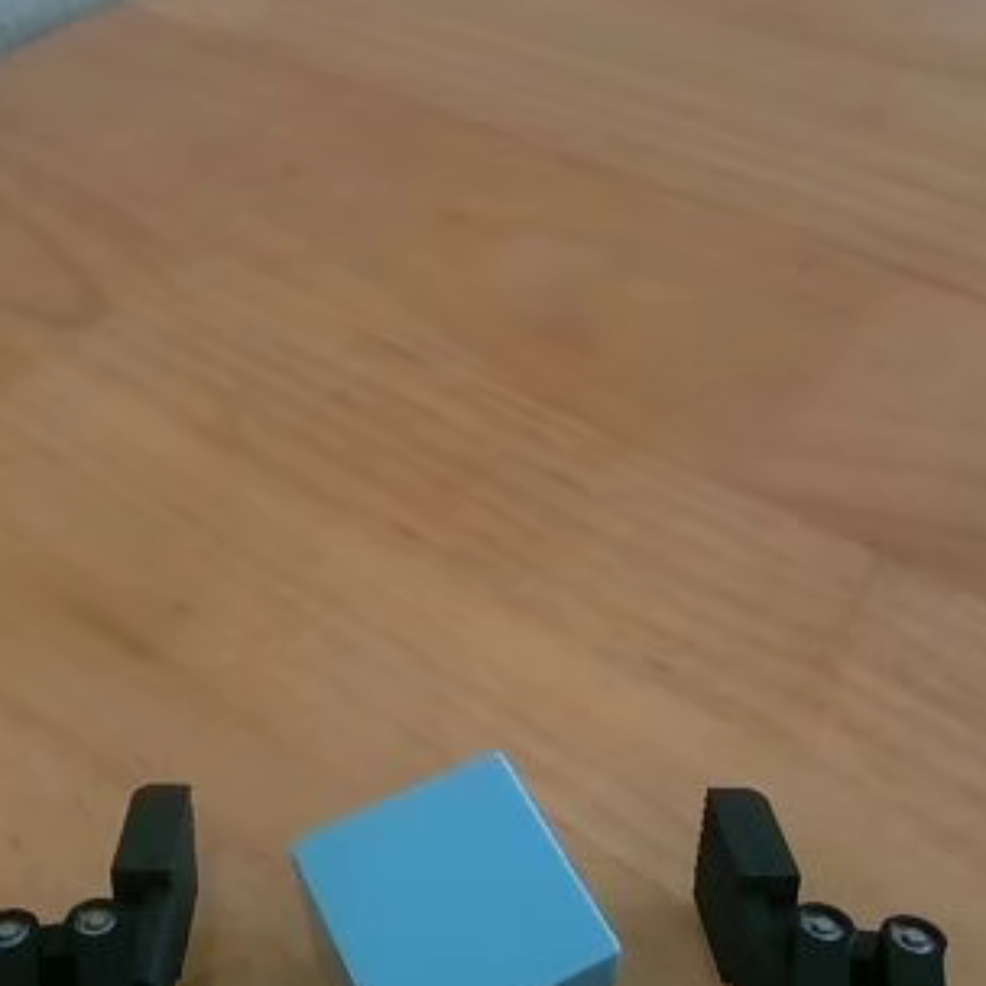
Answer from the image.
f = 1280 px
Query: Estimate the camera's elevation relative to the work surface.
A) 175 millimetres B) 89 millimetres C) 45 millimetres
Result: A
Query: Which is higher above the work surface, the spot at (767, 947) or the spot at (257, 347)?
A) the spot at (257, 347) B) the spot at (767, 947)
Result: B
